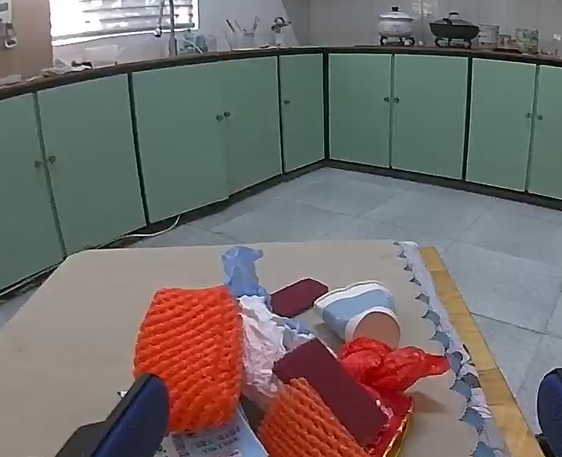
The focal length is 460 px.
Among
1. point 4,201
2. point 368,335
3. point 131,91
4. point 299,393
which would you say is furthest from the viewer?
point 131,91

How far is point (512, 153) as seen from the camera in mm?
2098

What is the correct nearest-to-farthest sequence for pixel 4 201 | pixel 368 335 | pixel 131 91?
pixel 368 335
pixel 4 201
pixel 131 91

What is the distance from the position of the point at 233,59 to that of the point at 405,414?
210.3 centimetres

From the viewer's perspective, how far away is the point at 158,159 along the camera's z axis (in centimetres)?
198.3

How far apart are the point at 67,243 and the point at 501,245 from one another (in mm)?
1780

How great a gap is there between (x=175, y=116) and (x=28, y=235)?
2.710 feet

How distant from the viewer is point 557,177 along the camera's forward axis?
6.454 feet

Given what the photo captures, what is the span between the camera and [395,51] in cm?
235.9

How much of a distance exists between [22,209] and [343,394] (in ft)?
5.36

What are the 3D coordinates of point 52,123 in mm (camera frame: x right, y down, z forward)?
(-890, -399, 1575)

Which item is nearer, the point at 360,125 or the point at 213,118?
the point at 213,118

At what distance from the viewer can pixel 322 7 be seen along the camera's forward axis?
313.1 centimetres

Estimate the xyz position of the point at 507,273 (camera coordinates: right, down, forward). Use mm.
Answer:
(816, 163, 1506)

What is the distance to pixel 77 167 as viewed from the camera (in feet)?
5.57

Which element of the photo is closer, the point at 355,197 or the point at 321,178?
the point at 355,197

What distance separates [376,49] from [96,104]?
156.4 centimetres

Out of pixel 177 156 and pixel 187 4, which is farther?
pixel 187 4

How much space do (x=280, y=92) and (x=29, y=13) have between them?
1.41 metres

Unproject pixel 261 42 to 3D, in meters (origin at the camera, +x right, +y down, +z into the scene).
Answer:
(-0.160, -1.241, 2.906)

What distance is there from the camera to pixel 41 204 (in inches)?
63.49

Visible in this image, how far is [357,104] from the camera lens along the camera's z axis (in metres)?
2.63

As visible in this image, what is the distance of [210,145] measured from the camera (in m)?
2.18
